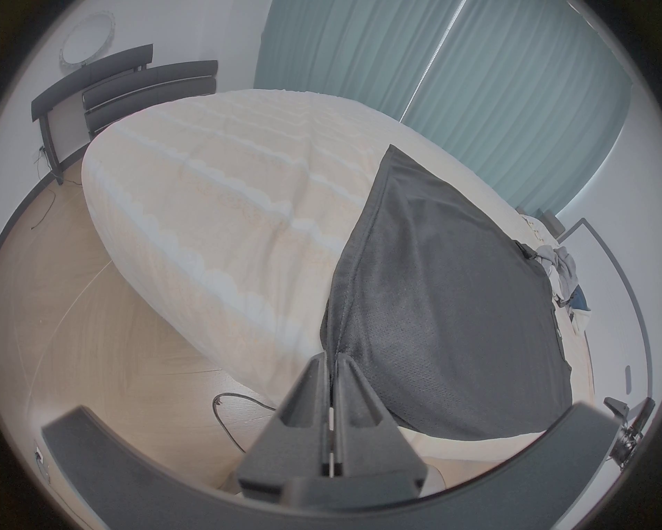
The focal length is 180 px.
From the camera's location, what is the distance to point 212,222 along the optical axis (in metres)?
0.12

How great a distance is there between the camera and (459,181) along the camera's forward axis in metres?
0.47

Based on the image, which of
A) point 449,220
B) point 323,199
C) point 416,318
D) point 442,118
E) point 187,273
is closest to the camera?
point 187,273

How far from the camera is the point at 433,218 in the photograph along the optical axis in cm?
21.9

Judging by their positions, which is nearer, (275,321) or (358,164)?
(275,321)

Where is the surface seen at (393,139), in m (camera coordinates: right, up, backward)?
(0.184, 0.374, -0.453)

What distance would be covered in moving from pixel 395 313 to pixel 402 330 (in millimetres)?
13

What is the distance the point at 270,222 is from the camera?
13.5 cm

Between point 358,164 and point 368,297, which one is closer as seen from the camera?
point 368,297

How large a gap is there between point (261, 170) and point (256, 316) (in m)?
0.15

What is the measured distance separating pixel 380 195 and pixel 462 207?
0.22 metres

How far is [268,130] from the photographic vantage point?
0.24 metres

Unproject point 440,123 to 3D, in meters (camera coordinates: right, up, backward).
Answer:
(0.861, 1.113, -1.049)

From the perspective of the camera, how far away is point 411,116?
1.11m

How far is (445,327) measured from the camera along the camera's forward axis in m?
0.14

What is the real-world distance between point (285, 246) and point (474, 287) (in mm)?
214

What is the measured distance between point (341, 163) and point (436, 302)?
0.698 ft

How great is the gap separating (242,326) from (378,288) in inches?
3.81

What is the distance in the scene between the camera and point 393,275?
0.14 m

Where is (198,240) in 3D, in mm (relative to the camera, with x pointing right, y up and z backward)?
(-94, 18, -110)

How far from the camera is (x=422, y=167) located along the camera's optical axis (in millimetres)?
320

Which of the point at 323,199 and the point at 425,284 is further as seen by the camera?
the point at 323,199

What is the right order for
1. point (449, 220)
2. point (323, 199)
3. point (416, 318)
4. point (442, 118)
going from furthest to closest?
1. point (442, 118)
2. point (449, 220)
3. point (323, 199)
4. point (416, 318)
